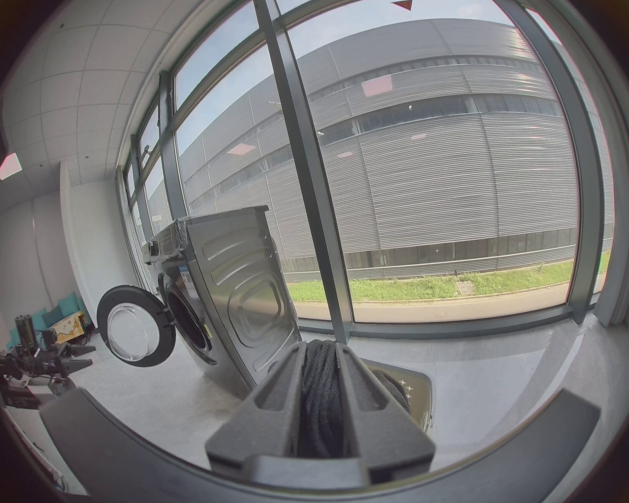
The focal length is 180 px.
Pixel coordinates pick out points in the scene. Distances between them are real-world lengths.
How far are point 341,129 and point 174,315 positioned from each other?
1.22 meters

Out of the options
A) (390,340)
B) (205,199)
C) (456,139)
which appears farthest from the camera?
(205,199)

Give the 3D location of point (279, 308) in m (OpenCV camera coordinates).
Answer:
(-0.155, 0.253, 0.749)

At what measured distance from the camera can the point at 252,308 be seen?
620 mm

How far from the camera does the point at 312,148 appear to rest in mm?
763

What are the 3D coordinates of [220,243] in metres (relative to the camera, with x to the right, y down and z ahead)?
(-0.307, -0.027, 0.531)

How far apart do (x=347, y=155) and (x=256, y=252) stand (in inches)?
23.97

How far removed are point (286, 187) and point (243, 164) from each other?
39.9 centimetres

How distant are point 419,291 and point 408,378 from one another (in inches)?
22.44

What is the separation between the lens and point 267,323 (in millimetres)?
672

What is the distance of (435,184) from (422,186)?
2.38 inches

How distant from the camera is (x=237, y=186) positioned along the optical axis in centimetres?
113.1

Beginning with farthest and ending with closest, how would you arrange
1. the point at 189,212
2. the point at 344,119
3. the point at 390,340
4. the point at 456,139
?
the point at 189,212
the point at 390,340
the point at 344,119
the point at 456,139

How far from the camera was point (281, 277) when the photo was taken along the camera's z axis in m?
0.78

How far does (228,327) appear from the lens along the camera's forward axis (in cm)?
51.3

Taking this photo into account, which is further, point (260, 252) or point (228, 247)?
point (260, 252)

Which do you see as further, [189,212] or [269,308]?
[189,212]

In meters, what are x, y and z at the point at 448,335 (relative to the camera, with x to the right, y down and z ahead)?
(0.712, 0.451, 0.736)

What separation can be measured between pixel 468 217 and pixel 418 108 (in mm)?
526

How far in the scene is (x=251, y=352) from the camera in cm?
58.0

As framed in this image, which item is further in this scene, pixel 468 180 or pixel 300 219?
pixel 300 219

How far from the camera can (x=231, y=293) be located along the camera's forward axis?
1.791 ft

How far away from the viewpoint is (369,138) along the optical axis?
27.31 inches
